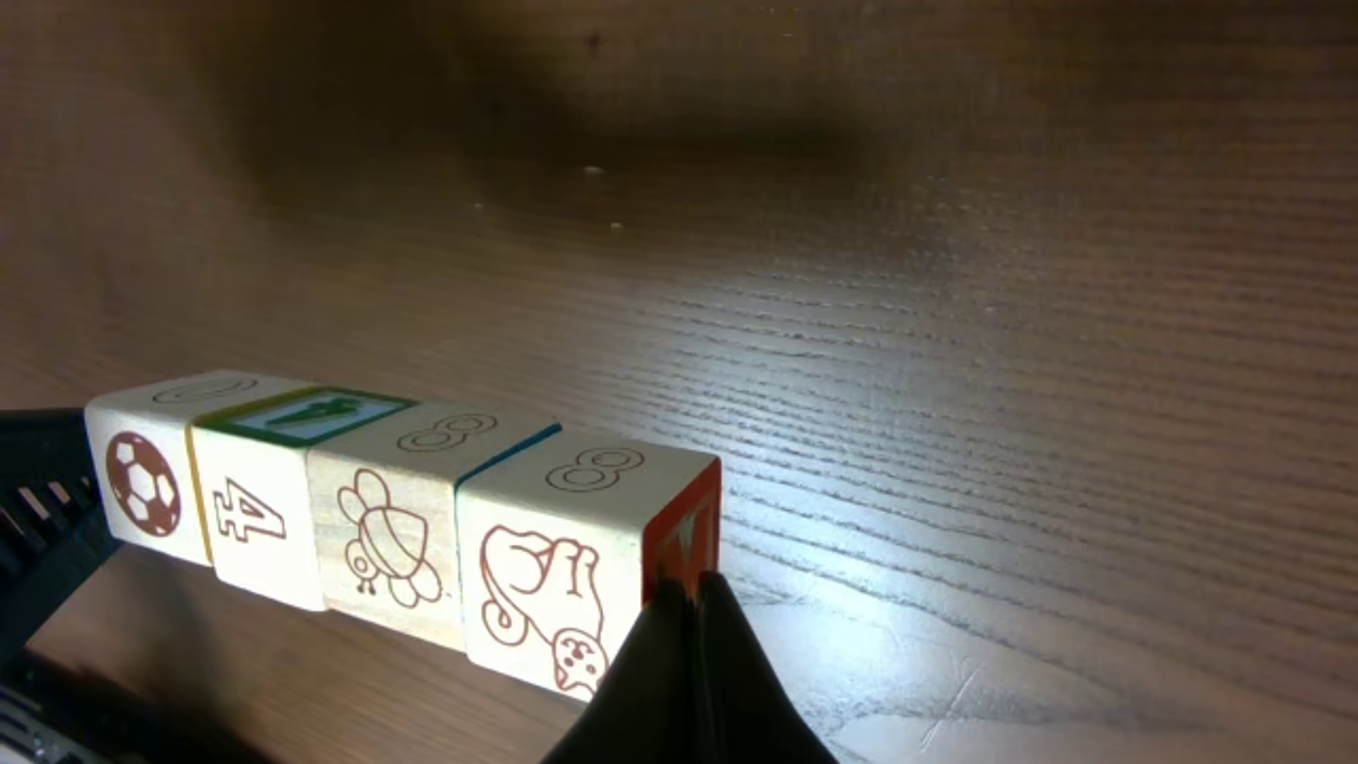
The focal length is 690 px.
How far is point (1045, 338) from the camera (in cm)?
16.9
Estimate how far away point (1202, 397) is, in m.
0.160
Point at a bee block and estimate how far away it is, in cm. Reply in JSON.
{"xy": [385, 474], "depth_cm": 10.7}
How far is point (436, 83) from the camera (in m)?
0.214
